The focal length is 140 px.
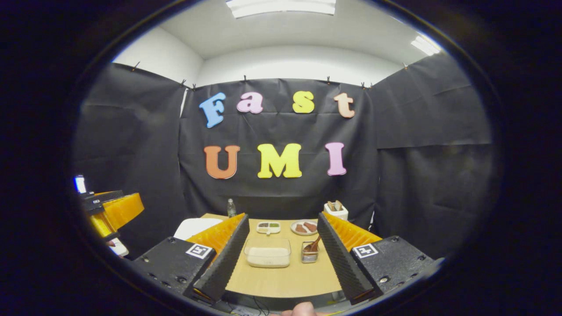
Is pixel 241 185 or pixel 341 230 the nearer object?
pixel 341 230

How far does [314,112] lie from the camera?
3.998ft

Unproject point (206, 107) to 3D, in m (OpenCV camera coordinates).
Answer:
(-0.724, -0.575, 1.100)

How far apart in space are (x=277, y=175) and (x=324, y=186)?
416mm

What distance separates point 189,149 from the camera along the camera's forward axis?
106.3 centimetres

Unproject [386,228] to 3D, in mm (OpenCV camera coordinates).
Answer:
(929, 686, 855)

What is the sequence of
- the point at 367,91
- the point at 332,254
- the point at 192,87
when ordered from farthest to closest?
1. the point at 367,91
2. the point at 192,87
3. the point at 332,254

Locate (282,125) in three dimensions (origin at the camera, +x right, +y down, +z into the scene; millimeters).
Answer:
(-5, -351, 1192)

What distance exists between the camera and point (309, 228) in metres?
0.847

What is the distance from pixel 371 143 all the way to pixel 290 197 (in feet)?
3.205

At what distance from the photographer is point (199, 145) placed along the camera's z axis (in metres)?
1.102

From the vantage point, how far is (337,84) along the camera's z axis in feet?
4.144

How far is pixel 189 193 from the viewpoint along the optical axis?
107.3cm

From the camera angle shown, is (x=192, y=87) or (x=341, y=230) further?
(x=192, y=87)

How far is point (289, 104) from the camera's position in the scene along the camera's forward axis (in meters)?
1.209

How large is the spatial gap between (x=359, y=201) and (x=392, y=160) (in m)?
0.531

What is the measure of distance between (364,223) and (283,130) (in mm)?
1310

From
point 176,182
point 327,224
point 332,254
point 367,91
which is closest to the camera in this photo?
point 332,254

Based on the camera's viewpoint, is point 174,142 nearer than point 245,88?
Yes

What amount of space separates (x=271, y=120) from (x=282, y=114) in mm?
113

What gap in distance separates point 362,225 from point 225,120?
1749 millimetres

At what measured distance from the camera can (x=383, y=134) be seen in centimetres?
108.5

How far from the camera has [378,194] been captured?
1.098m
